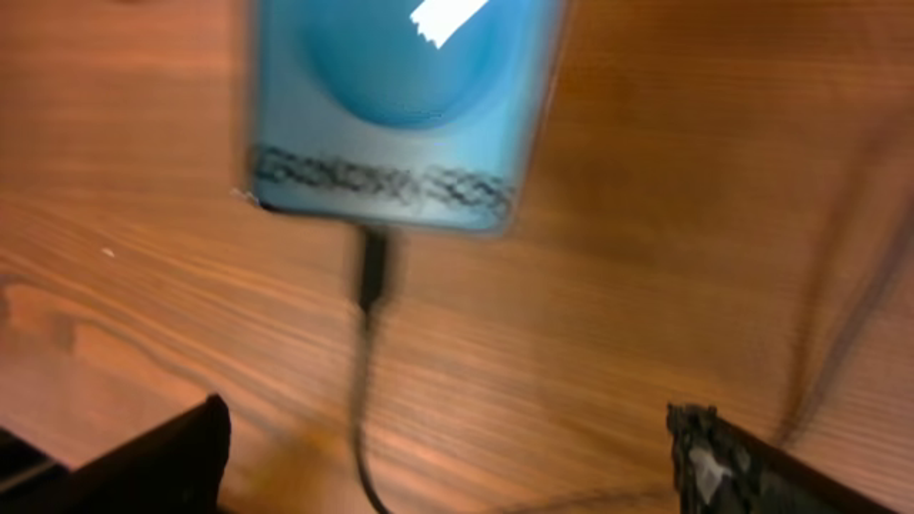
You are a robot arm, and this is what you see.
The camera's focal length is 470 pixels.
the phone vertical alignment error from the gripper's centerline, hand camera: 63 millimeters up
the phone lateral side vs the fingertips: Left
the phone forward offset from the jaw tips along the tool axis: 42 millimeters
